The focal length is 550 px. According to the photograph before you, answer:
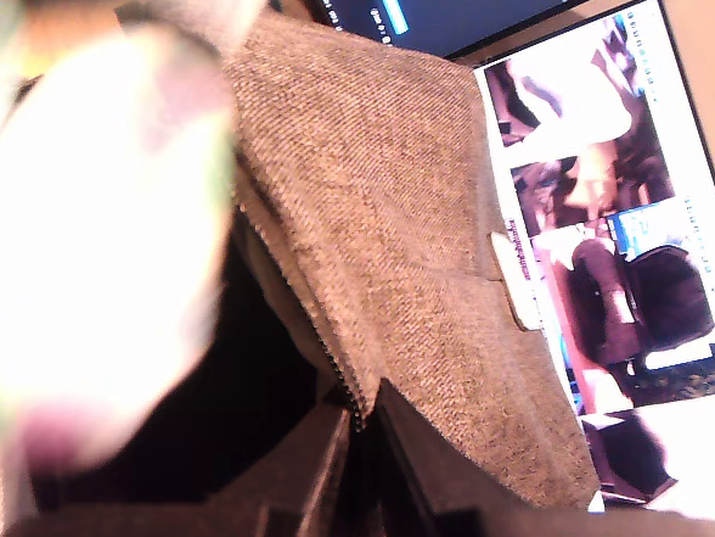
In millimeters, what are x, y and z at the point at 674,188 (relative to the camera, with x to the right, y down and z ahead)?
(291, -74, 512)

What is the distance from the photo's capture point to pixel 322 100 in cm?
13.4

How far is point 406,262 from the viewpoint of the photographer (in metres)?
0.144

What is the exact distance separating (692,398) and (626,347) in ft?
0.228

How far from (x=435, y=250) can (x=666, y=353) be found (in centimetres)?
44.5

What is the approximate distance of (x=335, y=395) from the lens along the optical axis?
0.114 metres

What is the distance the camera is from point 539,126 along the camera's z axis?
1.792ft

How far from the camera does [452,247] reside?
0.169 m

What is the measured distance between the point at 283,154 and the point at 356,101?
3.8 centimetres

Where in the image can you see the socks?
[93,253]

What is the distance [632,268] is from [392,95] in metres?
0.440

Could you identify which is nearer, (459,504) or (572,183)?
(459,504)

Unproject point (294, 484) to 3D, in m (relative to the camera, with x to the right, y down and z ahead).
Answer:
(-0.009, 0.033, 0.083)

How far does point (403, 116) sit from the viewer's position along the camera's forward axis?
161 mm

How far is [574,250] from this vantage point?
0.535 metres

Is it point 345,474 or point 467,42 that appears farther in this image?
point 467,42

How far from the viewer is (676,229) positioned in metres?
0.510

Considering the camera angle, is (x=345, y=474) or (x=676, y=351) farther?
(x=676, y=351)
